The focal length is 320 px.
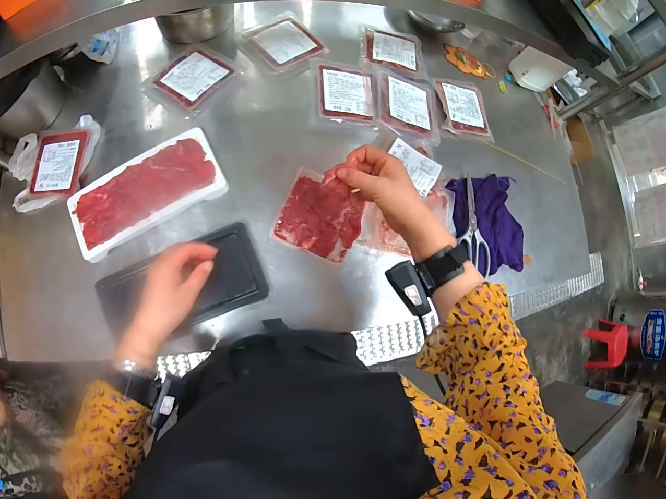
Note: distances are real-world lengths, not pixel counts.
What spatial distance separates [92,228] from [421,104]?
0.683 m

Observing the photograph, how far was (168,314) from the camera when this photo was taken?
313 mm

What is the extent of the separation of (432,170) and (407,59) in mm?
298

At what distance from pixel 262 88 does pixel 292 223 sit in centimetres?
27.3

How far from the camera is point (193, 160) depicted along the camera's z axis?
0.486 m

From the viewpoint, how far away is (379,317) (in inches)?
55.87

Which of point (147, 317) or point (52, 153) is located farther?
point (52, 153)

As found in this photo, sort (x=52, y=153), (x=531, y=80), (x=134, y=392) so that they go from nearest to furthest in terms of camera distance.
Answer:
(x=134, y=392) < (x=52, y=153) < (x=531, y=80)

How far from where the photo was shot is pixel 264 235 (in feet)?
1.715

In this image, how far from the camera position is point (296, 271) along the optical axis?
1.717 feet

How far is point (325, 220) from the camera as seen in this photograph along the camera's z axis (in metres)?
0.539

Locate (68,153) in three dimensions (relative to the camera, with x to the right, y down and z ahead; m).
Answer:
(-0.493, -0.198, 0.433)

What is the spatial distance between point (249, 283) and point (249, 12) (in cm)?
371.6

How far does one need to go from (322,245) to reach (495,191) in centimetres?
42.0

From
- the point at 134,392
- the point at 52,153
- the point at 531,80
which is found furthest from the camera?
the point at 531,80

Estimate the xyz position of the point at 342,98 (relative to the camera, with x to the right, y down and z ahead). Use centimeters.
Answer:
(2.5, -29.2, 57.2)

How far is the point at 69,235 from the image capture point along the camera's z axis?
1.409 ft

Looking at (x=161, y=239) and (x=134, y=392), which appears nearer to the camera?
(x=134, y=392)

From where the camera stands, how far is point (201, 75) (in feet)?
1.699

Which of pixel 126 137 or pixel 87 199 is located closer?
pixel 87 199

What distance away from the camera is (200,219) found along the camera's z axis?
0.503m

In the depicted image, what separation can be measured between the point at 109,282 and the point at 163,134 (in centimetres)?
28.7

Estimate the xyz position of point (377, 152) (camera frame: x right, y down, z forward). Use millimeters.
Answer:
(59, -124, 393)
